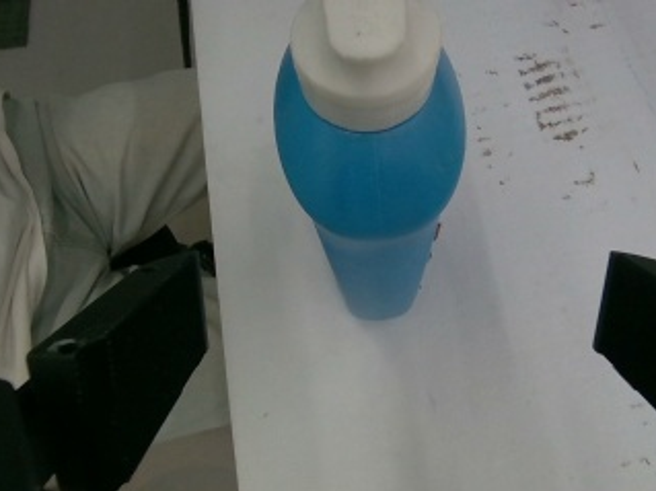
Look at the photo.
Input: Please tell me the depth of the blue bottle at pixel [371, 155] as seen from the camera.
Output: roughly 10.6 cm
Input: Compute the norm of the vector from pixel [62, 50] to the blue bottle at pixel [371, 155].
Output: roughly 129.5 cm
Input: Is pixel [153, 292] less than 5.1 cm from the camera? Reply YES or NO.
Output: NO
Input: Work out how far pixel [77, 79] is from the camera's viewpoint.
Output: roughly 110.1 cm
